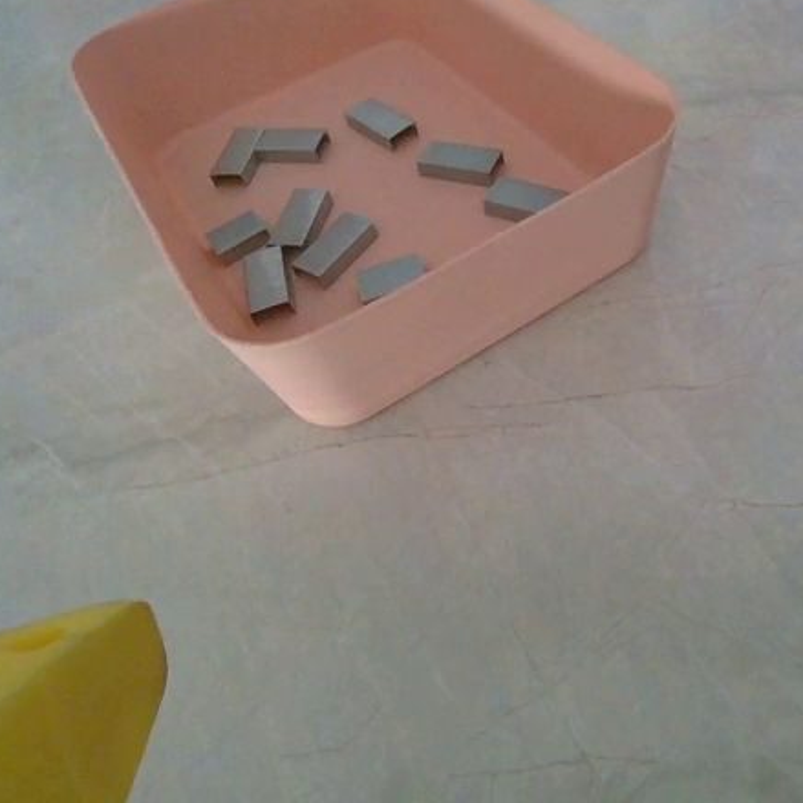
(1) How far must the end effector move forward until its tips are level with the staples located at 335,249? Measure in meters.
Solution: ~0.151 m
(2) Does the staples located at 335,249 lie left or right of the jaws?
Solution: left
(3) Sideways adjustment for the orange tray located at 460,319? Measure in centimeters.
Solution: left by 1.3 cm
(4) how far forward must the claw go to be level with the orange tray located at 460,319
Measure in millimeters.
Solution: ~94 mm
